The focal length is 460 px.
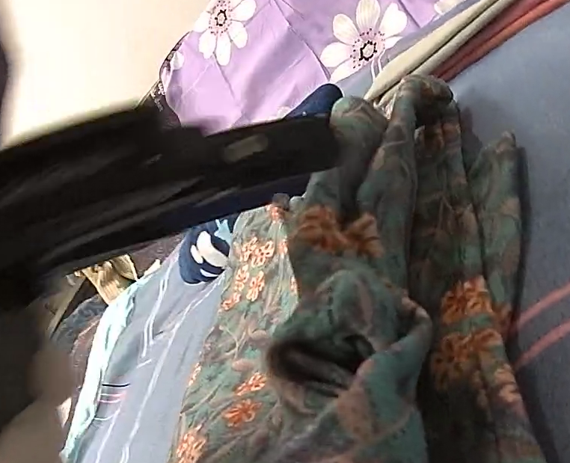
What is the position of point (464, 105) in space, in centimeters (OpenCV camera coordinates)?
(11.0, -8.3, 26.8)

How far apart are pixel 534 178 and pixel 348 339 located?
0.353ft

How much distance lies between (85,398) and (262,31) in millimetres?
968

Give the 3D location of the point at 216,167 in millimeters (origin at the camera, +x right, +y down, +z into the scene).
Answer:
(-18, -17, 118)

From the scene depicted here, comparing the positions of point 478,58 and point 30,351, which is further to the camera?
point 478,58

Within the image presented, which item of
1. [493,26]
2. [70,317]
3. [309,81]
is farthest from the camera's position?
[70,317]

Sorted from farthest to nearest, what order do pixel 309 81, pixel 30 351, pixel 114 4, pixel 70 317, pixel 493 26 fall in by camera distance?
pixel 70 317, pixel 114 4, pixel 309 81, pixel 493 26, pixel 30 351

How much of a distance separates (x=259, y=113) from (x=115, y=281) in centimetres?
86.1

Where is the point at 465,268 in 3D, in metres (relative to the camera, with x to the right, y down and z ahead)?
(0.062, 0.012, 0.150)

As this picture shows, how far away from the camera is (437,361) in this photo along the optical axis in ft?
0.42

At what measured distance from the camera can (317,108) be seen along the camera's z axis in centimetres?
54.7

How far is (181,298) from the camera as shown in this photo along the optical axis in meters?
0.85

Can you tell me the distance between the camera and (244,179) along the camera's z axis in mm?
124

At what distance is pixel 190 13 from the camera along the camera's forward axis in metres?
1.29

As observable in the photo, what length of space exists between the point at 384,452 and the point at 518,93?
0.21 meters

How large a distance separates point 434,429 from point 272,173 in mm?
84

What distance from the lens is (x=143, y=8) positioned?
1321 mm

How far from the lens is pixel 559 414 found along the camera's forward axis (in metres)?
0.10

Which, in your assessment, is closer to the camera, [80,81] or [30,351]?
[30,351]

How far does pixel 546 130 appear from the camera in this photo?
173mm

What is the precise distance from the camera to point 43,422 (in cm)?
11.6

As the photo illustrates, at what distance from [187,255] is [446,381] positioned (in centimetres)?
63.6

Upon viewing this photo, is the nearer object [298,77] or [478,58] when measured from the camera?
[478,58]
